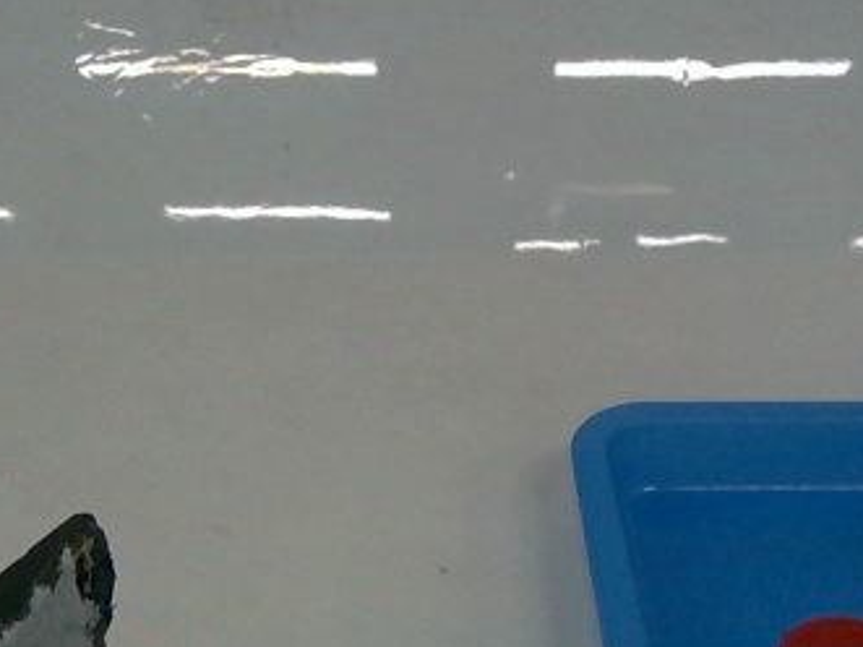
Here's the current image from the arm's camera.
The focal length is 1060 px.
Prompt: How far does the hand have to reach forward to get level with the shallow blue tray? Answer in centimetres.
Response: ~24.4 cm.

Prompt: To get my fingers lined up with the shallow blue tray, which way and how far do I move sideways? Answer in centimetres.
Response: 10.2 cm right.

